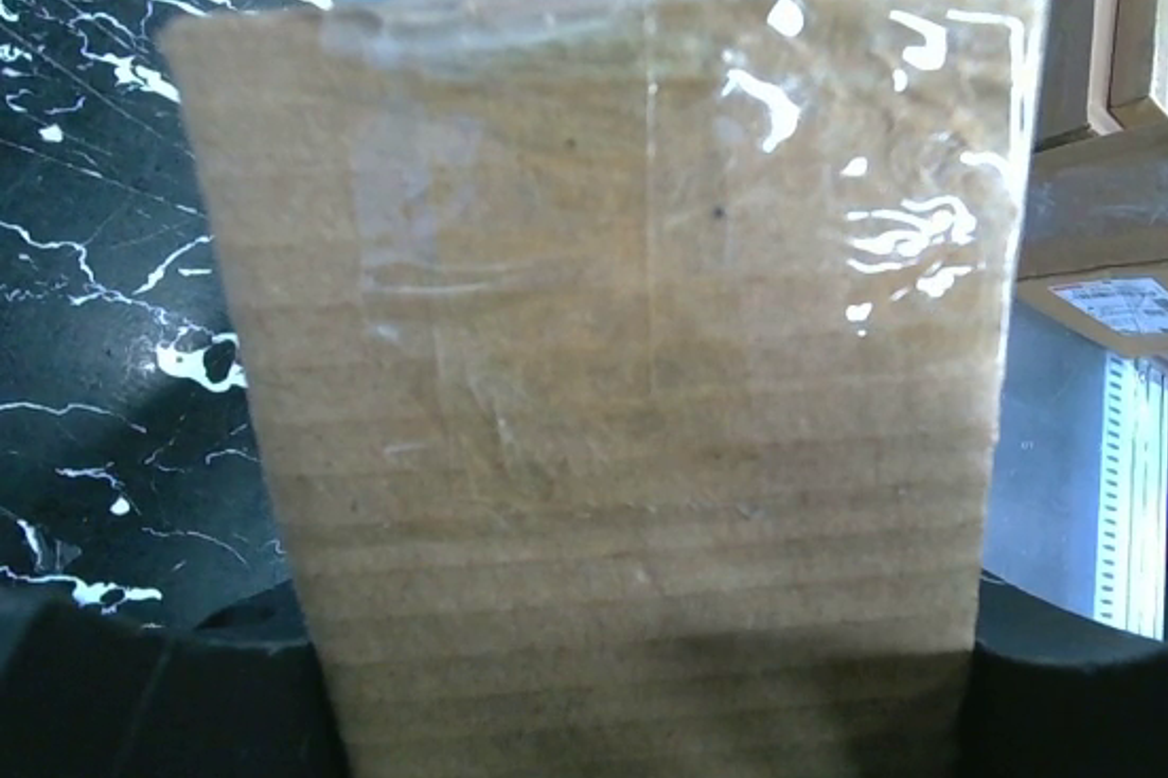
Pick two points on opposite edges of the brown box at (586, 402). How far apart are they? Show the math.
Actual size ≈ 5.1 cm
Edges: (250, 406), (996, 398)
Size in the image = √((996 - 250)² + (406 - 398)²) = 746 px
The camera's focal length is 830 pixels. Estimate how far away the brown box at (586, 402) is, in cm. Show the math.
Distance = focal length × actual size / size in the image = 830 × 5.1 / 746 = 5.7 cm
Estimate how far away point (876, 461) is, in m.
0.058
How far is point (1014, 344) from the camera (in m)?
0.641
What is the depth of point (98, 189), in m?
0.302
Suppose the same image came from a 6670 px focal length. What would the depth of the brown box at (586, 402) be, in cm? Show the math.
Distance = focal length × actual size / size in the image = 6670 × 5.1 / 746 = 45.6 cm
